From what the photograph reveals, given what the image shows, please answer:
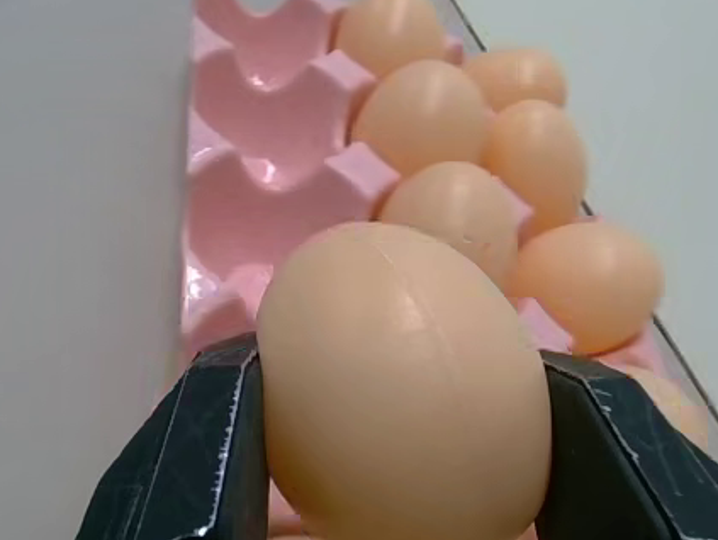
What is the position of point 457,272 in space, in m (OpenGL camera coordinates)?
(0.013, 0.000, -0.088)

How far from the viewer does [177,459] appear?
0.065 metres

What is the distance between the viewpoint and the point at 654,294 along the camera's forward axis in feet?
0.570

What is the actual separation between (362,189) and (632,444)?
119mm

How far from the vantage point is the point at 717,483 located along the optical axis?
0.064 m

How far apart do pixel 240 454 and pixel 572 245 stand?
12.7cm

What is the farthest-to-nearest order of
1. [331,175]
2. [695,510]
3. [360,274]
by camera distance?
[331,175] > [360,274] > [695,510]

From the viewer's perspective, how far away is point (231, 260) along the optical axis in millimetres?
177

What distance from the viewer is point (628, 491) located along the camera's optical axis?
0.065 m

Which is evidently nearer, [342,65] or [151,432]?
[151,432]

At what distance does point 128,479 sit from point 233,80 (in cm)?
16.6

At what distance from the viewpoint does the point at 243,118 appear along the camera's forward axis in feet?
0.689

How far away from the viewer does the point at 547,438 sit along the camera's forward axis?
81 millimetres

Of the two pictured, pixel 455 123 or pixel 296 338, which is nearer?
pixel 296 338

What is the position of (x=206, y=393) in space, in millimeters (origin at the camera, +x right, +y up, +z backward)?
(-17, -14, -75)

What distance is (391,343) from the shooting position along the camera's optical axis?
3.05 inches

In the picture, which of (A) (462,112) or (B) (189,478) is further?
(A) (462,112)

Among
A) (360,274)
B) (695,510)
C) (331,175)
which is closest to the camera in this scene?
(695,510)

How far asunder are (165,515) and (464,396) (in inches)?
1.37

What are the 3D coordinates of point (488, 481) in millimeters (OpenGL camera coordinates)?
(15, -24, -75)

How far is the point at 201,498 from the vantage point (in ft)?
0.197

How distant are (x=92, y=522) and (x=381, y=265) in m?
0.044
